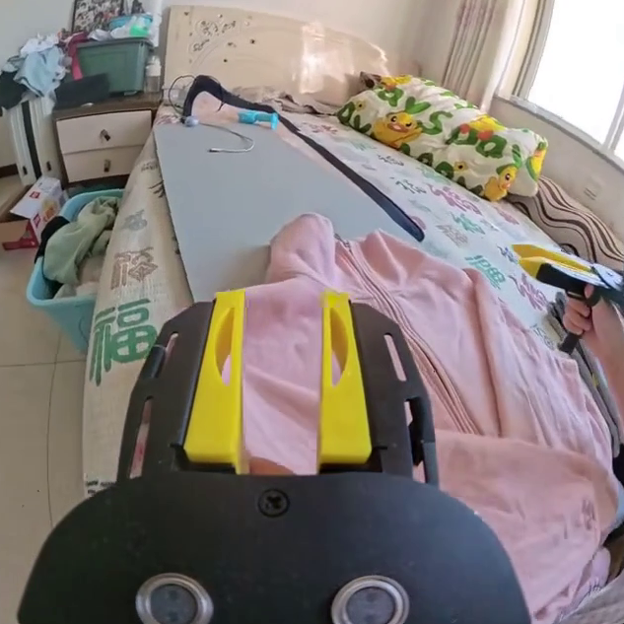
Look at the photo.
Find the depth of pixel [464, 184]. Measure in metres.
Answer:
1.162
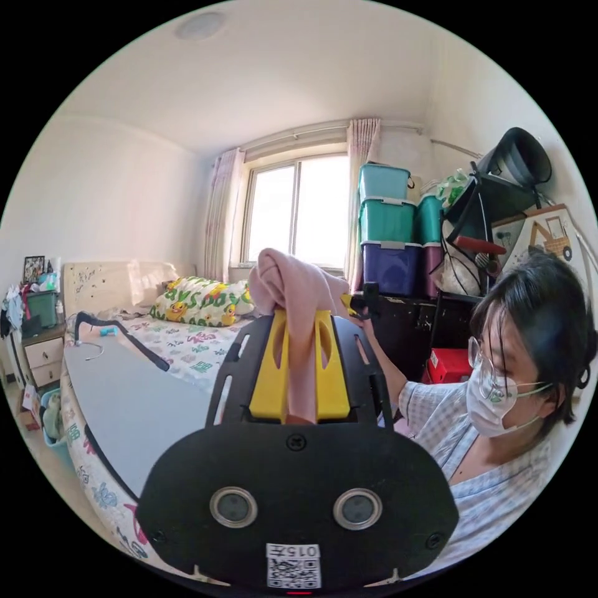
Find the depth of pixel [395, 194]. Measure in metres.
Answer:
1.119
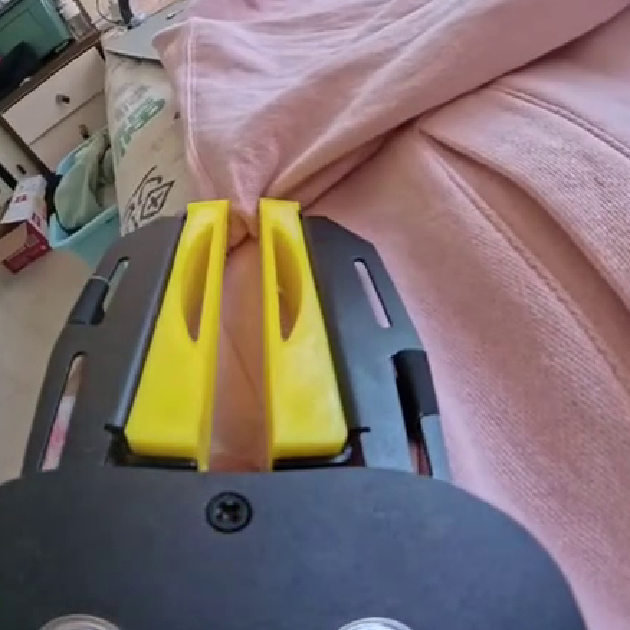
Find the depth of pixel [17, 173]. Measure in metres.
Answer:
1.585
